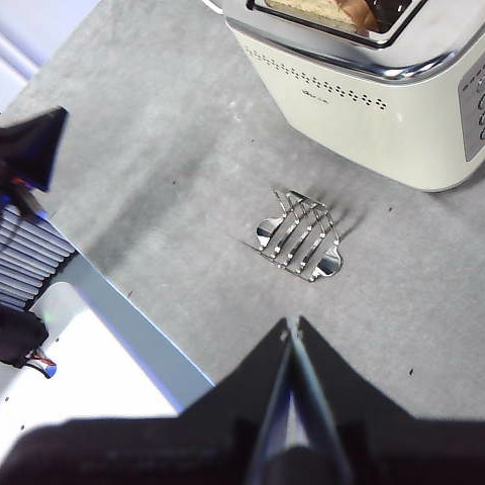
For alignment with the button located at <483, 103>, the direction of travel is right.
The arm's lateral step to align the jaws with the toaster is 8.4 cm right.
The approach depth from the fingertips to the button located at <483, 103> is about 27.6 cm.
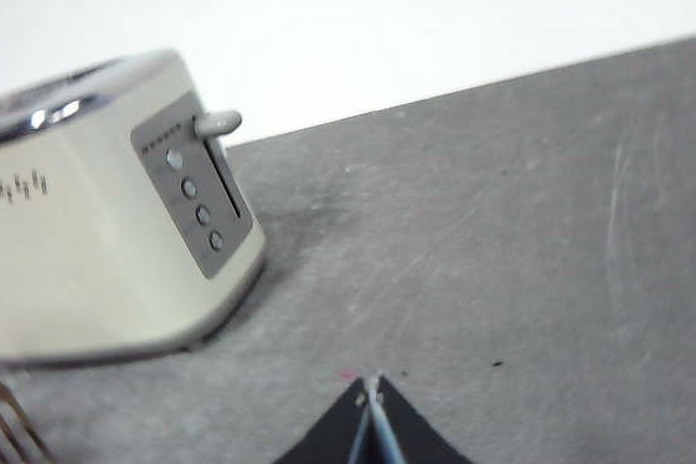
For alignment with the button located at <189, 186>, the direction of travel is left.
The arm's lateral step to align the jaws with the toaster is 15.7 cm left.
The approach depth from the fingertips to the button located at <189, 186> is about 27.3 cm.
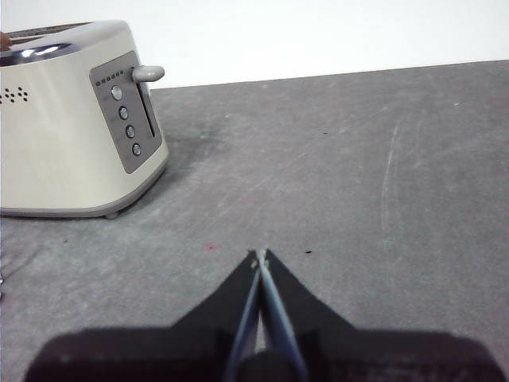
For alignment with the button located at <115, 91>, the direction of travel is left.
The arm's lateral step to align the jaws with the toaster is 16.7 cm left.
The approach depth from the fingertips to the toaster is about 22.7 cm.
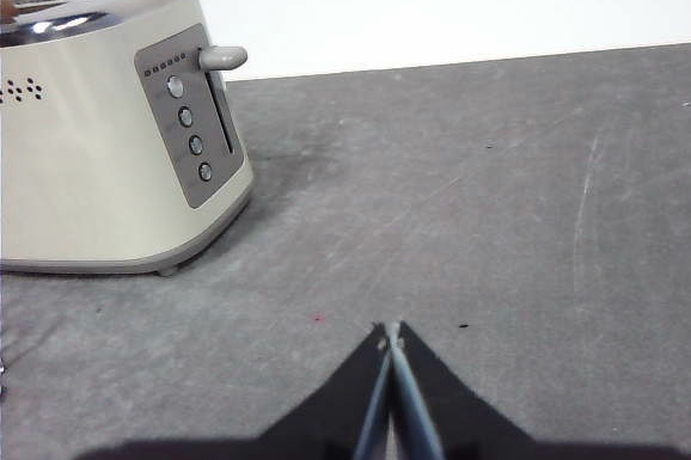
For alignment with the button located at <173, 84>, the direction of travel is left.
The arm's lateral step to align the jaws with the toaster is 16.7 cm left.
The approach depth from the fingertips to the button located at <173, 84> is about 26.3 cm.
